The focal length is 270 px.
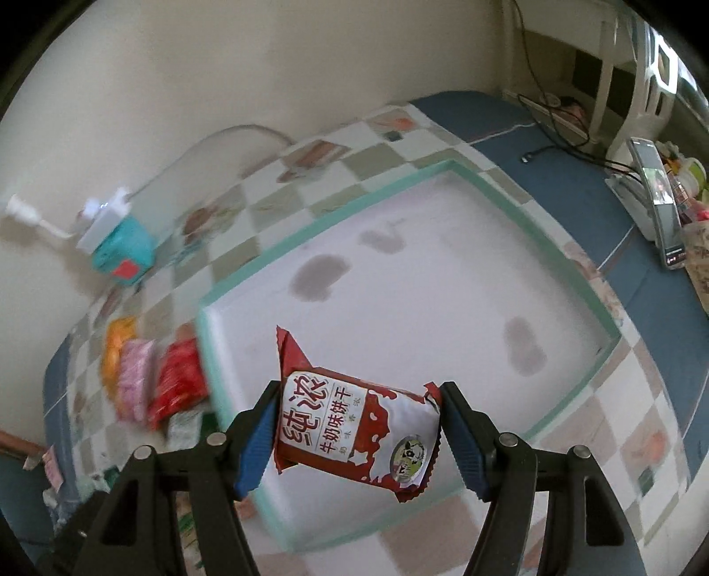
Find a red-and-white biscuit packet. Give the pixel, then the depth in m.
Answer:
(354, 429), 0.087 m

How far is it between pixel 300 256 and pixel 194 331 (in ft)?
0.46

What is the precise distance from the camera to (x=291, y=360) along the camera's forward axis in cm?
10.6

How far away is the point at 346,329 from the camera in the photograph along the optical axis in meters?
0.21

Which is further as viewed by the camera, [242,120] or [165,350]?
[242,120]

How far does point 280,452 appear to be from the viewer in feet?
0.29

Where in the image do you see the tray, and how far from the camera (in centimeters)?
(442, 274), 21.7 centimeters

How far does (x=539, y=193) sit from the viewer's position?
0.793 feet

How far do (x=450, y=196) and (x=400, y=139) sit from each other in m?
0.14

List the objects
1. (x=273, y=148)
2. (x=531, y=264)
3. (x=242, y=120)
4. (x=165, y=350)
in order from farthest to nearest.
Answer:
1. (x=273, y=148)
2. (x=242, y=120)
3. (x=165, y=350)
4. (x=531, y=264)

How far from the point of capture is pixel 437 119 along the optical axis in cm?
34.4

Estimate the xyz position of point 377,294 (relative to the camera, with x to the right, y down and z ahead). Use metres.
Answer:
(0.018, 0.005, 0.222)

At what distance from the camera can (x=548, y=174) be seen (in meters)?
0.25

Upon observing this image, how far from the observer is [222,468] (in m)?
0.06

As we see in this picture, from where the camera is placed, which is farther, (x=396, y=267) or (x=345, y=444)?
(x=396, y=267)

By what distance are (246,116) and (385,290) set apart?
322 millimetres

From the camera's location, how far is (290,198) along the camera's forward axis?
0.31 metres

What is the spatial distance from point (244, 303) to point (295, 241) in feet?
0.25

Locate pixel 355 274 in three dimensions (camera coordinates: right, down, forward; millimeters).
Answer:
(1, -11, 236)
